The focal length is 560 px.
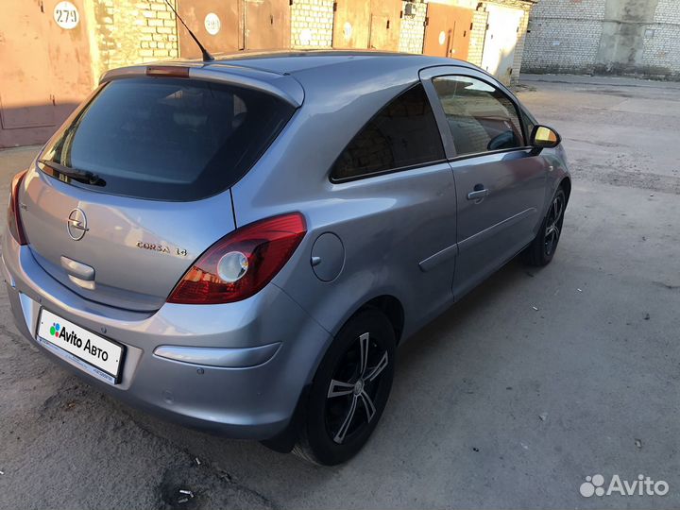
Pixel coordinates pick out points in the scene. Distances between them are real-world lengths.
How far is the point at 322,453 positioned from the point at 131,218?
1.16 metres

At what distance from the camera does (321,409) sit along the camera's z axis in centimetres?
211

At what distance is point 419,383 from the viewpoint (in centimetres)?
299

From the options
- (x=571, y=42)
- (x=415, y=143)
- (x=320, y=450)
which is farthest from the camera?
(x=571, y=42)

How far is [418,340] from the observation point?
11.3ft

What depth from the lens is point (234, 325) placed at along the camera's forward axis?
179 centimetres

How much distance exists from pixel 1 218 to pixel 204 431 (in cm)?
393

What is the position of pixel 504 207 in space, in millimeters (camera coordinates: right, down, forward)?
(1007, -292, 3414)

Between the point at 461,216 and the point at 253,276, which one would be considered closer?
the point at 253,276

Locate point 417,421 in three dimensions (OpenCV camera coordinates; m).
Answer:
(0.37, 0.80, 2.67)

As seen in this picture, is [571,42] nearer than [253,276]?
No

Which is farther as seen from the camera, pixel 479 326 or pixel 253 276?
pixel 479 326

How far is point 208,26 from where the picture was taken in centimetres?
901

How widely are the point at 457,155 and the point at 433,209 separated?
0.45 metres

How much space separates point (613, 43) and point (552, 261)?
107 feet

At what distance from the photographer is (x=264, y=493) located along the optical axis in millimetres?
2197

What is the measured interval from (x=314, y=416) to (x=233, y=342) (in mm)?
508

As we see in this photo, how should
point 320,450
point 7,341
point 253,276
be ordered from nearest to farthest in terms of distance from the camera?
point 253,276, point 320,450, point 7,341

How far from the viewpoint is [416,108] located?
2.67 m

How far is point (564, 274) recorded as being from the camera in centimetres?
453

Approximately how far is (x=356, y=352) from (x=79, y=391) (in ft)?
4.73

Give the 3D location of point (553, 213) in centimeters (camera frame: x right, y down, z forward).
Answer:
(171, -33, 448)

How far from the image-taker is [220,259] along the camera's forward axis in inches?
71.1
